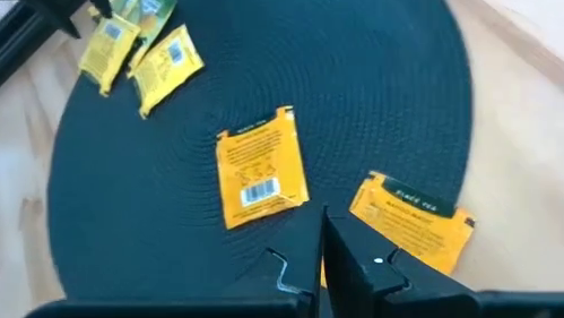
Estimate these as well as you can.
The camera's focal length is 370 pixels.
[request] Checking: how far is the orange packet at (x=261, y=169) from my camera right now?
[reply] 25.7 cm
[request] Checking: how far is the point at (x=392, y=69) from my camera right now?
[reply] 24.2 cm
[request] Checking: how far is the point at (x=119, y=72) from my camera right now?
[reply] 36.7 cm
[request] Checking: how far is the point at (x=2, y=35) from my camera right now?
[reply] 46.4 cm
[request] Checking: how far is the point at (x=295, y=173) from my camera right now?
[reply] 24.5 cm
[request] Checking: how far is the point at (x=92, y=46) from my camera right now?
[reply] 38.6 cm
